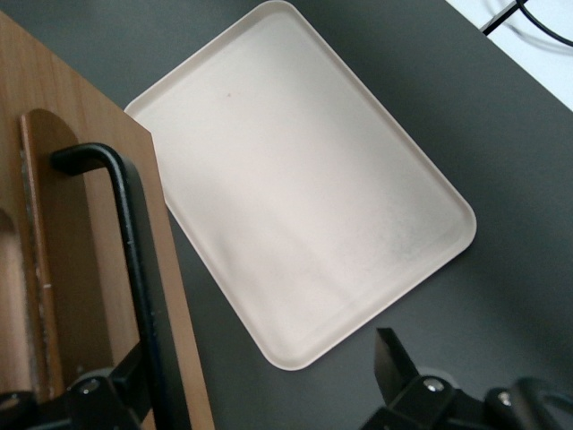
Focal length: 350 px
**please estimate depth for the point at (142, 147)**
The point at (142, 147) sits about 24.3 cm away.

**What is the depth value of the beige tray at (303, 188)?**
Maybe 39.9 cm.

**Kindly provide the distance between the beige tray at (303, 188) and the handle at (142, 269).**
I get 28.9 cm.

